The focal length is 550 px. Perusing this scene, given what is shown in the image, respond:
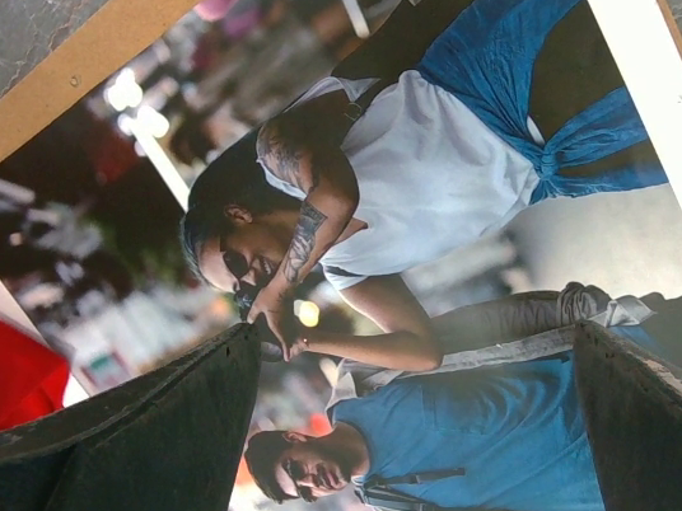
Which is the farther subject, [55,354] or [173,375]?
[55,354]

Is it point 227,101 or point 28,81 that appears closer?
point 227,101

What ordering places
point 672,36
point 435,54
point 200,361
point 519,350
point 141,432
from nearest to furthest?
point 141,432 < point 200,361 < point 672,36 < point 435,54 < point 519,350

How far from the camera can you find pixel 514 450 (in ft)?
0.685

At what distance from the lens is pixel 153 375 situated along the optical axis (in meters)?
0.107

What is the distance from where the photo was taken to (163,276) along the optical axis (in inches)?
9.43

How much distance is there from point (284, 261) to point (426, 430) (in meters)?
0.089

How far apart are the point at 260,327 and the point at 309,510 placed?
0.094 metres

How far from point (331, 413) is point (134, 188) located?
120 mm

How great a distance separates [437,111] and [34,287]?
0.647 ft

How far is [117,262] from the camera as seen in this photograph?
0.245m

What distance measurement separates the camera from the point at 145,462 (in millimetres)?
91

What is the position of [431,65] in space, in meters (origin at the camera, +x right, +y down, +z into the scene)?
(0.029, -0.060, 0.173)

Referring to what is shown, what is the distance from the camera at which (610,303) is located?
0.177 m

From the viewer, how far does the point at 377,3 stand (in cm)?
17.4

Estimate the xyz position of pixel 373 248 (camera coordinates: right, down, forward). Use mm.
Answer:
(12, -2, 202)

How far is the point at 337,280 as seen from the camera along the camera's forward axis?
0.694ft

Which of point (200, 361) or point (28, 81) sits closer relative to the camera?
point (200, 361)

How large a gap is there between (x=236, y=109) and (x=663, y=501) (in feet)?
0.576

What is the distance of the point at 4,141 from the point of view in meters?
0.244

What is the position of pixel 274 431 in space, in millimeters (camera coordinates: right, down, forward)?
(-29, 78, 248)

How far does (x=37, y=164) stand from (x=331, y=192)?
4.94 inches

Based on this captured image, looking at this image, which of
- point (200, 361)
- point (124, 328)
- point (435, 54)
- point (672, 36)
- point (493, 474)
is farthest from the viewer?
point (124, 328)
